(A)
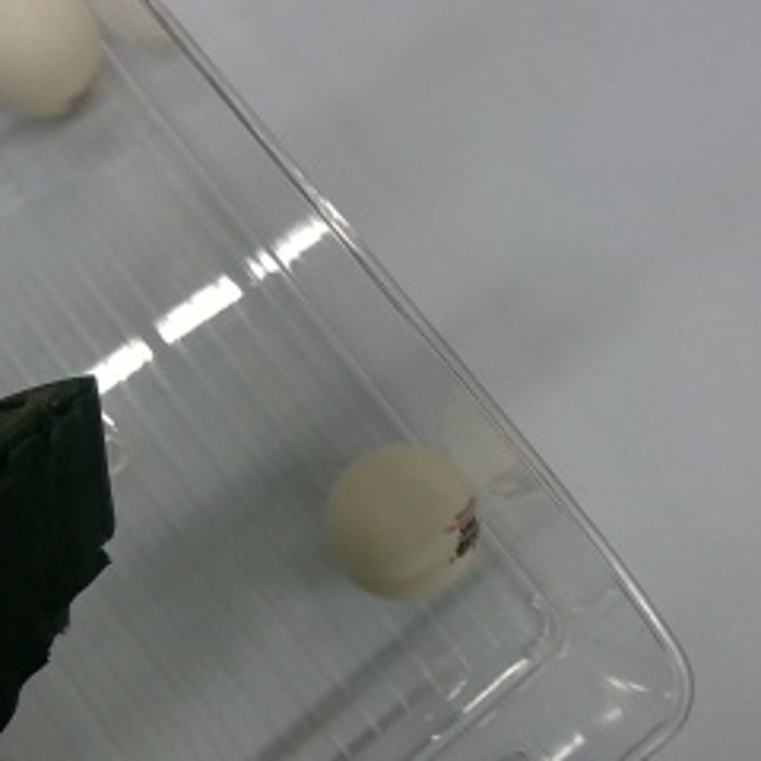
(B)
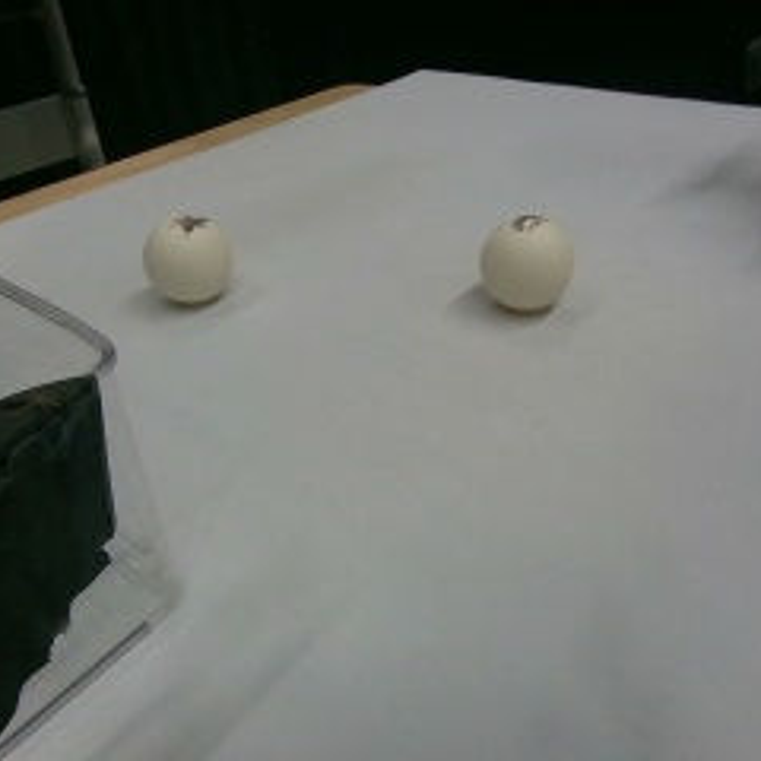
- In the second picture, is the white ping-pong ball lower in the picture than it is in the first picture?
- no
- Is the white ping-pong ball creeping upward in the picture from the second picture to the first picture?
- no
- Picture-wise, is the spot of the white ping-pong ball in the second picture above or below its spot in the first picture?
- above
